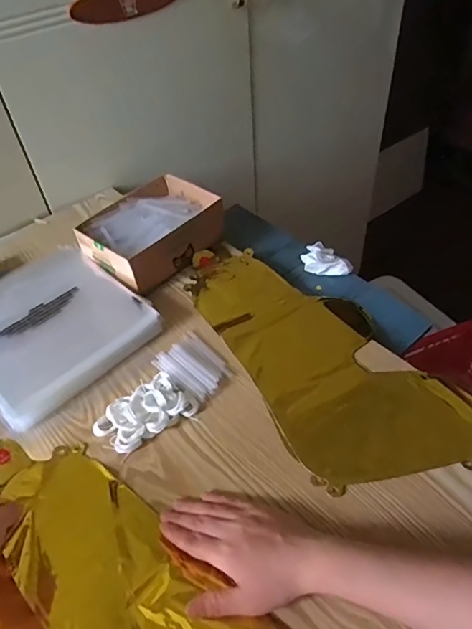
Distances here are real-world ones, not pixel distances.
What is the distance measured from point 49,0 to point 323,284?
0.57 m

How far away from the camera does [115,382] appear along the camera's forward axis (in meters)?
0.58

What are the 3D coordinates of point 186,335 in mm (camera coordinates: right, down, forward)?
(-65, 27, 625)

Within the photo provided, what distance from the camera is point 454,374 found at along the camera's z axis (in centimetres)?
99.7

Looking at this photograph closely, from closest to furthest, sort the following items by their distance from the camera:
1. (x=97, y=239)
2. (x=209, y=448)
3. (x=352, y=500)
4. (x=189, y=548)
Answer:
(x=189, y=548) → (x=352, y=500) → (x=209, y=448) → (x=97, y=239)

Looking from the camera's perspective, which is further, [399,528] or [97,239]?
[97,239]

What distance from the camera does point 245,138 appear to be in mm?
1049

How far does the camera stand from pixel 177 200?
0.75 meters

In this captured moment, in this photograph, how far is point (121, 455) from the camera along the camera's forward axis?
0.52 metres

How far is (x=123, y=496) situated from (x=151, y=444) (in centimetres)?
6.4

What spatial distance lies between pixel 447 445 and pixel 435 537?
0.10 metres

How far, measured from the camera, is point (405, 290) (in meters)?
1.22

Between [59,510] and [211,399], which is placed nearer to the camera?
[59,510]

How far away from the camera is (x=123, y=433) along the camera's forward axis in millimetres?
517

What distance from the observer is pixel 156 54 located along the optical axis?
902 mm

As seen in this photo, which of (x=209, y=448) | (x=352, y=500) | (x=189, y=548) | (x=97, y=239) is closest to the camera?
(x=189, y=548)

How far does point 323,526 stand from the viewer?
0.45 meters

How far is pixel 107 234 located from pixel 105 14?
344mm

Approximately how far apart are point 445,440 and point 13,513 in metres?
0.44

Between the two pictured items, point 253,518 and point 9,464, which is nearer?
point 253,518

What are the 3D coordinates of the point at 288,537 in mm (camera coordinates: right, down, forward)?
(46, 196, 416)

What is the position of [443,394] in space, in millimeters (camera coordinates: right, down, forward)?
(241, 92, 548)

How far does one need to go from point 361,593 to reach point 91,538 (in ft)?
0.85
